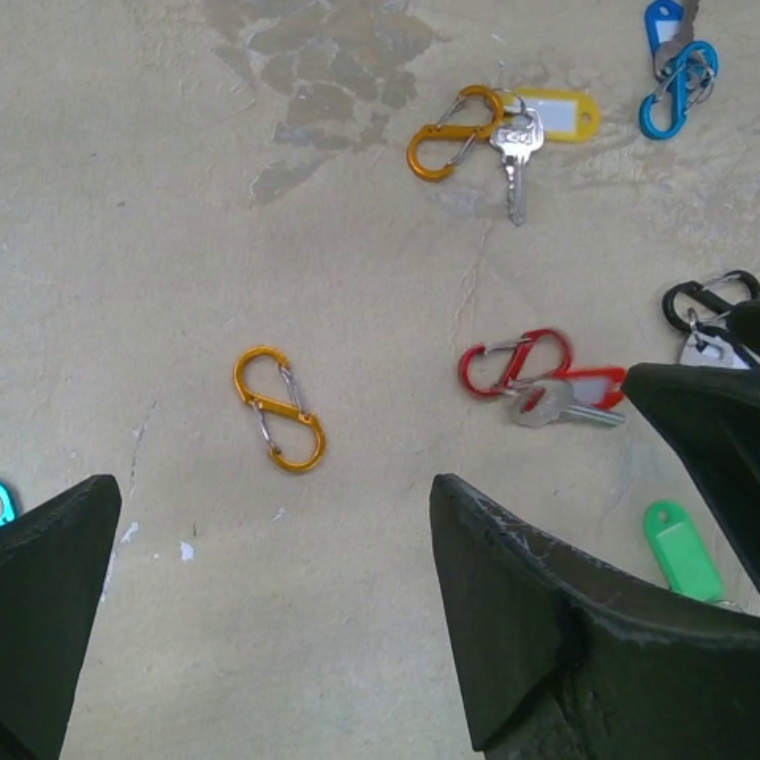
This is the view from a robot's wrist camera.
If the red clip located at (523, 347) slides right in the image, does the sideways gap between it and the blue clip located at (681, 67) get smaller?
yes

Excluding the object nearer the right edge of the view, which one remains, the blue clip located at (681, 67) or the red clip located at (523, 347)?
the red clip

Someone sharing the camera's viewpoint is told to glance toward the black clip located at (699, 292). With 12 o'clock straight ahead, should they glance nearer 9 o'clock or 3 o'clock?
3 o'clock

Which side of the black clip located at (699, 292), right or left, should a spoon go if it must sit between the black clip located at (699, 292) and the orange clip located at (442, 130) in the picture?
left

If the robot's rightward approach in the camera view was meant to end in line with the orange clip located at (442, 130), which error did it make, overshot or stopped short?
stopped short

